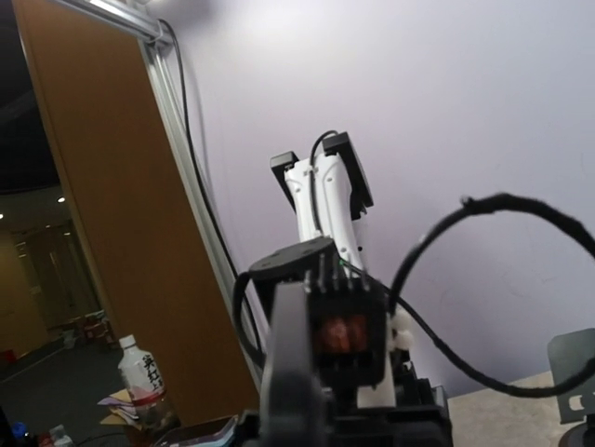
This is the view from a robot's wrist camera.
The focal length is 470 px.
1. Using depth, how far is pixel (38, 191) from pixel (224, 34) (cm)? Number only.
648.5
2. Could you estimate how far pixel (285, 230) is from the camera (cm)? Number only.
79.8
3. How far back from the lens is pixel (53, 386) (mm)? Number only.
4845
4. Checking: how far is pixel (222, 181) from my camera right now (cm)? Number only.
81.7
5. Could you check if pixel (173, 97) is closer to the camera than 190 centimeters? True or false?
True
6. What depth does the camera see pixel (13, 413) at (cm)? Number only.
418.0
